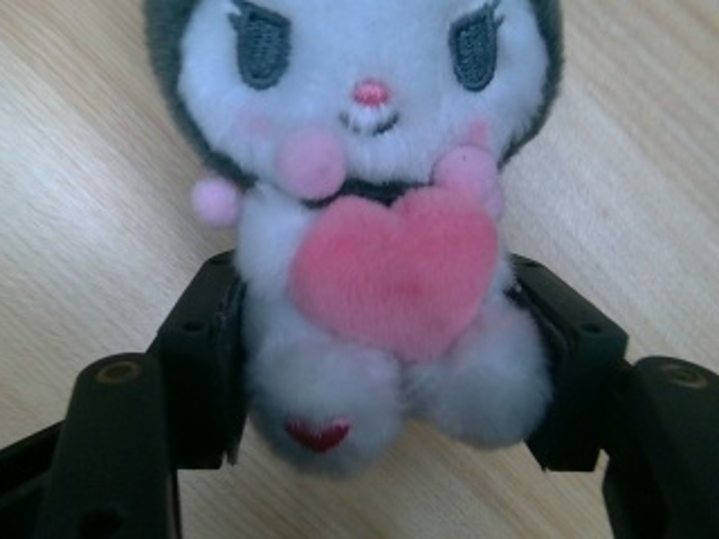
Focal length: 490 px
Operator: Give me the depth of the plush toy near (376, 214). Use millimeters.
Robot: I'd say 67 mm.
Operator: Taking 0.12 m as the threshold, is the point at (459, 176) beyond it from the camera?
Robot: no
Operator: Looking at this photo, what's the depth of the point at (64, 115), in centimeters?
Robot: It's 11.1 cm away.
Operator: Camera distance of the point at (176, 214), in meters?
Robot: Looks like 0.115 m.
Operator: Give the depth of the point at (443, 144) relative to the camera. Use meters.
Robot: It's roughly 0.068 m from the lens.
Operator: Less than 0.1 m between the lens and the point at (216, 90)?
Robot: yes
